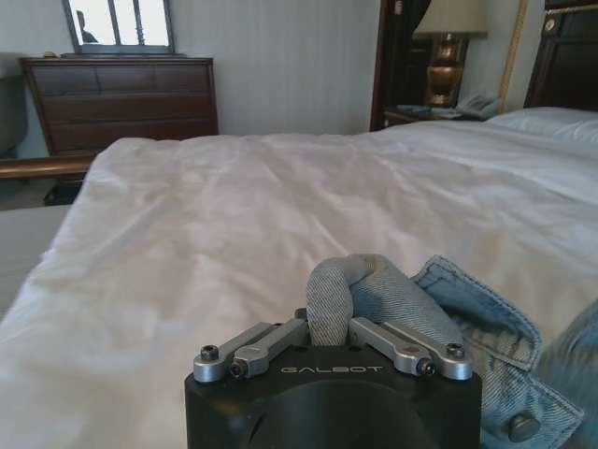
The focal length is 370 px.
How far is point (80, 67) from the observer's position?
7.640 ft

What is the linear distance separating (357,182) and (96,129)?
225.8cm

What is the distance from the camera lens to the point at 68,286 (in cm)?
47.2

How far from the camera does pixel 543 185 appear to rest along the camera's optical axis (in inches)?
34.15

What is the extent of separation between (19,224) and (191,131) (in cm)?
179.3

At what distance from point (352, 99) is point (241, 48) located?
3.720 feet

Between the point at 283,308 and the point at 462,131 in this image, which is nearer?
the point at 283,308

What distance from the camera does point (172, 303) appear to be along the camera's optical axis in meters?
0.448

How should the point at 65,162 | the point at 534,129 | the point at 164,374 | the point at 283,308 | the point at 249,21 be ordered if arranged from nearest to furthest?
1. the point at 164,374
2. the point at 283,308
3. the point at 65,162
4. the point at 534,129
5. the point at 249,21

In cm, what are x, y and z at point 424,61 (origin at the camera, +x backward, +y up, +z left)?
(-336.3, 154.0, -114.4)

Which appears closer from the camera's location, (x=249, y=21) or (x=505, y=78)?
(x=505, y=78)

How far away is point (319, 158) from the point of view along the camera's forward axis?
1.122 meters

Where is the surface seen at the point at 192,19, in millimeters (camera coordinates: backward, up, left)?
(-2838, 1627, 831)

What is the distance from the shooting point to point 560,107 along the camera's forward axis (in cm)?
185.7

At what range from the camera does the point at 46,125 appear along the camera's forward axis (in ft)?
7.843

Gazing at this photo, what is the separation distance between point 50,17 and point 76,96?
2.232 ft

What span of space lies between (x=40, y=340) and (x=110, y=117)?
251.0cm

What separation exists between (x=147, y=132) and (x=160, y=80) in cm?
36.5

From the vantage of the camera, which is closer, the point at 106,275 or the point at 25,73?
the point at 106,275

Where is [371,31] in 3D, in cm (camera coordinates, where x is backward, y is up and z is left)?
(-332.6, 179.4, -64.7)

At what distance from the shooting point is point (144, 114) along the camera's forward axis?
255.6 centimetres

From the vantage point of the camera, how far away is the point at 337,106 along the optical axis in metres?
3.506

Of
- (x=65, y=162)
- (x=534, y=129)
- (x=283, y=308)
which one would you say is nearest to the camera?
(x=283, y=308)
